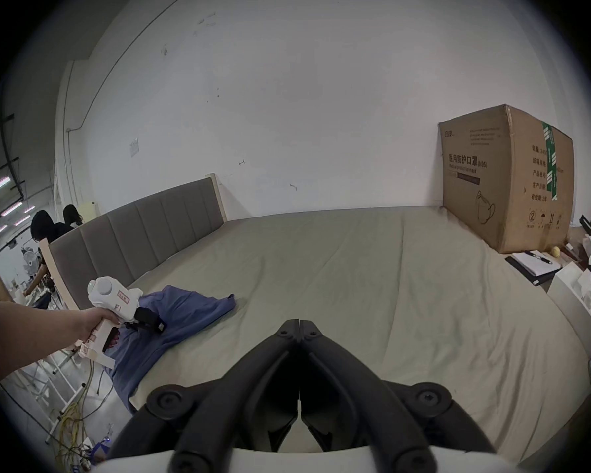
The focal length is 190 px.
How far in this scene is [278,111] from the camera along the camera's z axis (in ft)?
3.251

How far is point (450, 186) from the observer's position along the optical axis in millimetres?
768

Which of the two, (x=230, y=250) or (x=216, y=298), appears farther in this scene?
(x=230, y=250)

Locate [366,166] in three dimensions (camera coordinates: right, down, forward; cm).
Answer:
(40.7, -40.4, 99.0)

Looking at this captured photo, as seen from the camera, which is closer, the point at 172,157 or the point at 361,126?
the point at 361,126

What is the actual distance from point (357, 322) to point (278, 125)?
112.5cm

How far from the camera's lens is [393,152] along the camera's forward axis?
0.906 meters

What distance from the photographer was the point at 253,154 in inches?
45.24

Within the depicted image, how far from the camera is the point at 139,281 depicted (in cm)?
66.0

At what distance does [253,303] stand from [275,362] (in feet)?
1.304

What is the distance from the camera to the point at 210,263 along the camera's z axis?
2.304 ft

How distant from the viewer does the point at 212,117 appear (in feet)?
3.628

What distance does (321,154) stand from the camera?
3.398 ft

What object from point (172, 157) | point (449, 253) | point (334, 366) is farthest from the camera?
point (172, 157)

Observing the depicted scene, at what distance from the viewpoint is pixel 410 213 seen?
847 millimetres

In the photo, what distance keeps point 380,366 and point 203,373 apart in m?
0.312

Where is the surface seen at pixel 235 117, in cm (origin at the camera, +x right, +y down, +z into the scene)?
(-40.3, -80.8, 107.0)

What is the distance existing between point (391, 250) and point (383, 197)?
0.589 m

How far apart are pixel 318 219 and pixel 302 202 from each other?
0.255 metres

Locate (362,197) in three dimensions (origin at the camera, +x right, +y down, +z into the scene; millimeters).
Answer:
(398, -237, 1065)

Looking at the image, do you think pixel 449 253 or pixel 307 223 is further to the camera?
pixel 307 223

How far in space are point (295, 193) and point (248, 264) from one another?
0.679m

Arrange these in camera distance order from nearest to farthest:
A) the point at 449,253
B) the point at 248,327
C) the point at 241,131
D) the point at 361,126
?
the point at 248,327, the point at 449,253, the point at 361,126, the point at 241,131
